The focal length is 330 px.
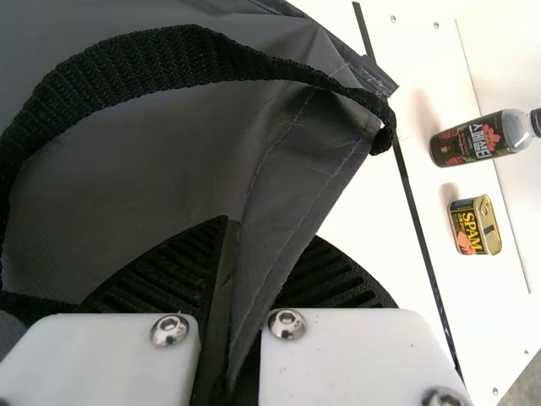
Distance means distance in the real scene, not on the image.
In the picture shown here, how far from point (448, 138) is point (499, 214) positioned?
0.242 meters

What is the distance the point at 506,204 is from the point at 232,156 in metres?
0.656

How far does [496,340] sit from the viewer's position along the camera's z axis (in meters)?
0.577

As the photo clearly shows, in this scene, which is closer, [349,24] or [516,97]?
[349,24]

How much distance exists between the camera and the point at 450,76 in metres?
0.626

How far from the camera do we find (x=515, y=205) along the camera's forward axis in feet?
2.156

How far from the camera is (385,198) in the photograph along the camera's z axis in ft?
1.570

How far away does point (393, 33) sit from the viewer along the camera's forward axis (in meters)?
0.549

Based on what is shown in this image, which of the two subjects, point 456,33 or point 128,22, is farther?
point 456,33

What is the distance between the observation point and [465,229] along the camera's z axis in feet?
1.761

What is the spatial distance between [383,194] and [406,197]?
5.2 cm

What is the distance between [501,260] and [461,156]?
0.852ft

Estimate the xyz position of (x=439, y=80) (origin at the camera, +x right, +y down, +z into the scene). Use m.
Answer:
(0.311, -0.215, 0.602)

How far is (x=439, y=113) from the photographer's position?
0.588 meters

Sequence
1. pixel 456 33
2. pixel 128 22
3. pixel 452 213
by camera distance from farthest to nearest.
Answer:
pixel 456 33 > pixel 452 213 > pixel 128 22

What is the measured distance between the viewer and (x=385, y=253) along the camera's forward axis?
1.514ft

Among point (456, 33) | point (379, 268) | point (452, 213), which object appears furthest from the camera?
point (456, 33)

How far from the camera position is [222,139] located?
264 millimetres

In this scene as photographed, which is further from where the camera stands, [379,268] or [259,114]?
[379,268]

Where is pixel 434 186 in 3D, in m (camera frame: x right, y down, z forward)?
(0.274, -0.019, 0.547)

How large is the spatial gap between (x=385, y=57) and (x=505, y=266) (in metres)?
0.462

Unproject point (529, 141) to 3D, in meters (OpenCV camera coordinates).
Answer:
(0.362, -0.078, 0.456)

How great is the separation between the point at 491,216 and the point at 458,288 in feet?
0.422
